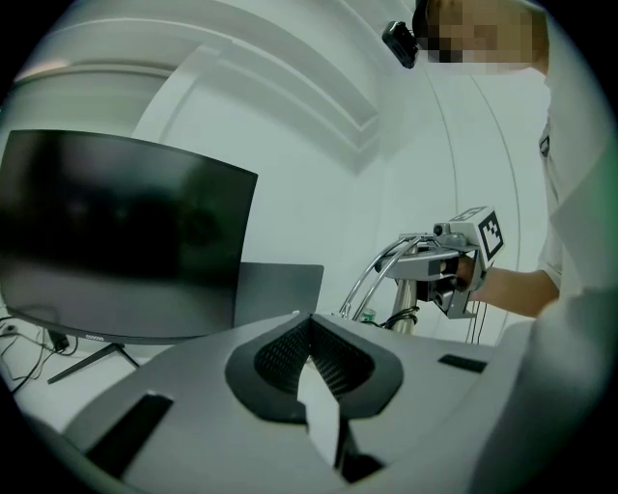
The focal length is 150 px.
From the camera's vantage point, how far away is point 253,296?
0.442 metres

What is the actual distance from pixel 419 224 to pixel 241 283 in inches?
30.94

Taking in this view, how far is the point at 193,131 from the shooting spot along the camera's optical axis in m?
0.302

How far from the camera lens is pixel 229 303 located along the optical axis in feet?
0.888

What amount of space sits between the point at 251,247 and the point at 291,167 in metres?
0.346

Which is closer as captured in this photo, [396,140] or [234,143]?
[234,143]

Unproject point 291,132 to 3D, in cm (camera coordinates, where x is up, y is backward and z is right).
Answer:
(46.4, -50.7, -7.4)

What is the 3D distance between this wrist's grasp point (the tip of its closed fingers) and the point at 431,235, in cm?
20.0

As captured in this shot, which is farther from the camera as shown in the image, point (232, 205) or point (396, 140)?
point (396, 140)

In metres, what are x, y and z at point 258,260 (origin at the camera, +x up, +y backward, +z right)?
(-0.052, -0.504, -0.182)

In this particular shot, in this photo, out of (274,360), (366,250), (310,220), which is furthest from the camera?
(366,250)

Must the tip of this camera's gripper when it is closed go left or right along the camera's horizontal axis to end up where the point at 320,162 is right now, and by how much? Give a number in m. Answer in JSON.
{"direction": "right", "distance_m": 0.042}

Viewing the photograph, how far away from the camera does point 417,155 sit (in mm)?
598

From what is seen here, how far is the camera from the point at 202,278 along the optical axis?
0.228 m

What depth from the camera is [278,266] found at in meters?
0.488

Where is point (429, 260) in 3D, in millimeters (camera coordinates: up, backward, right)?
(-17, -143, 141)

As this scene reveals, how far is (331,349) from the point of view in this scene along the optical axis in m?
0.074

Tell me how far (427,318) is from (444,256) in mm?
612

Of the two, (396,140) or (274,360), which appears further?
(396,140)

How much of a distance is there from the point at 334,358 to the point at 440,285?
20.3 centimetres

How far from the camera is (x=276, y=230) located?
535mm

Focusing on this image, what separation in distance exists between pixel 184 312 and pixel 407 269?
37.0 centimetres

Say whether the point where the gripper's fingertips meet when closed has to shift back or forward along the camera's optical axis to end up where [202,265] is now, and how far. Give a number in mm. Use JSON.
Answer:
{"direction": "forward", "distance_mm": 115}

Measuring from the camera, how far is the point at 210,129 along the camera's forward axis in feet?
1.084

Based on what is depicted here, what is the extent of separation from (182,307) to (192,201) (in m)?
0.193

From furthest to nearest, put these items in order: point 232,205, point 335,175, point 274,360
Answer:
point 335,175
point 232,205
point 274,360

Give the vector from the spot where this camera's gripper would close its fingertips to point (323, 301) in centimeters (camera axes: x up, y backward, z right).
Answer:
(-25.1, -65.1, 7.2)
